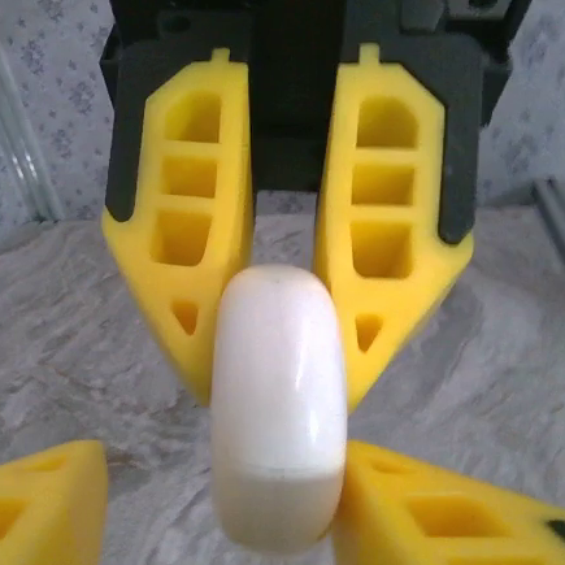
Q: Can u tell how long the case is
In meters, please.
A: 0.044 m
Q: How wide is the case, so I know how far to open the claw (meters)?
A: 0.020 m
